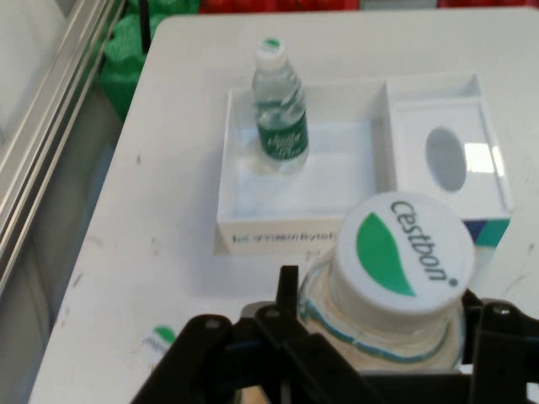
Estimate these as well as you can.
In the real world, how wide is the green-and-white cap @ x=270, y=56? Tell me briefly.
Roughly 30 mm.
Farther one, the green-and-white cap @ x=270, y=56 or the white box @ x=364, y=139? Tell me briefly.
Probably the white box.
